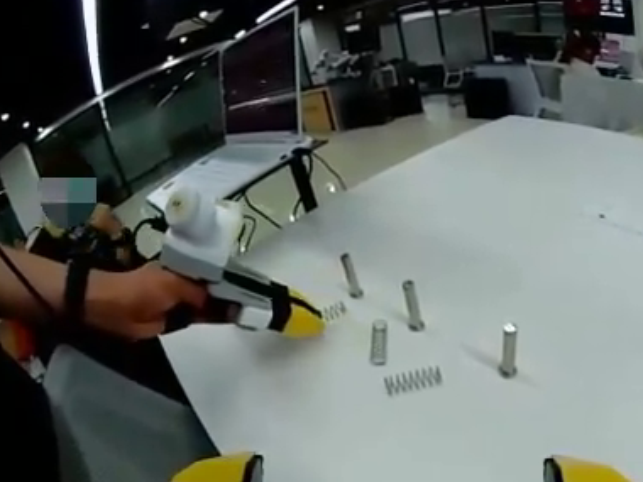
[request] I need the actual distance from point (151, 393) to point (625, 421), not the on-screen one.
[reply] roughly 46 cm
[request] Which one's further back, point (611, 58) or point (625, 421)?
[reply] point (611, 58)
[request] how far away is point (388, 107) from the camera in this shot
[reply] roughly 500 cm
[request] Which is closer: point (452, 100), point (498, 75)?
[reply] point (498, 75)
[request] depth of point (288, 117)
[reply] roughly 60 cm
